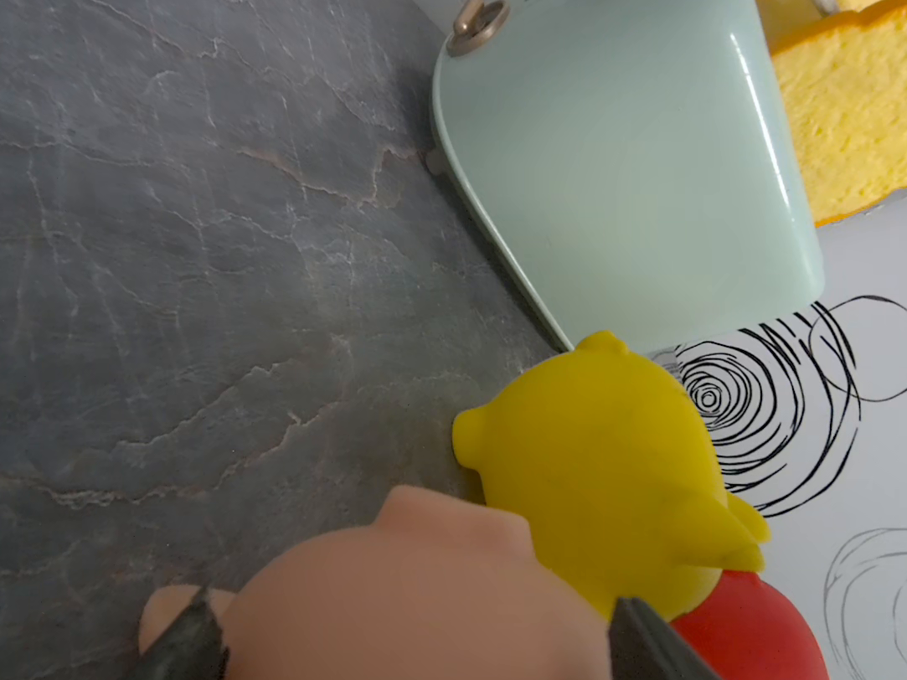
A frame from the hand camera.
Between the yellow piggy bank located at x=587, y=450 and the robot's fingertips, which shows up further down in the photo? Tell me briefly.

In the photo, the robot's fingertips appear further down.

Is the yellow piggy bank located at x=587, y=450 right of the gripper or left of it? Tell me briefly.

Right, that's it.

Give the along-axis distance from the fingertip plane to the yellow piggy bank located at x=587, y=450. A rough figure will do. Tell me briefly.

Looks like 112 mm.

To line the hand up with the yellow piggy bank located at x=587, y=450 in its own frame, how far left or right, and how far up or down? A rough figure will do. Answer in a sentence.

Shift 70 mm to the right and 62 mm down.

